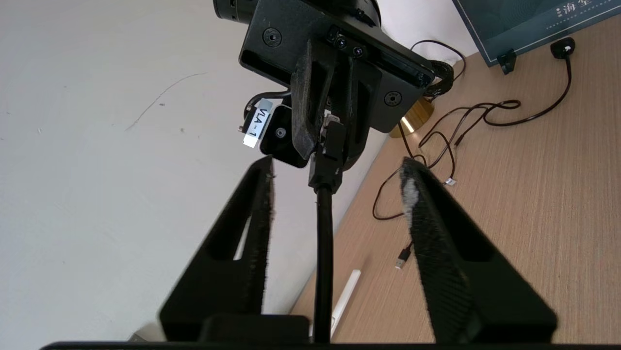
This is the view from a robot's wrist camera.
How much farther from the viewer is the spot at pixel (374,311) than the spot at pixel (367,77)?
=> around 242mm
Between the spot at pixel (361,239) and the spot at pixel (285,134), which is nearer the lens?
=> the spot at pixel (285,134)
What's the depth to the spot at pixel (437,110)?
=> around 668mm
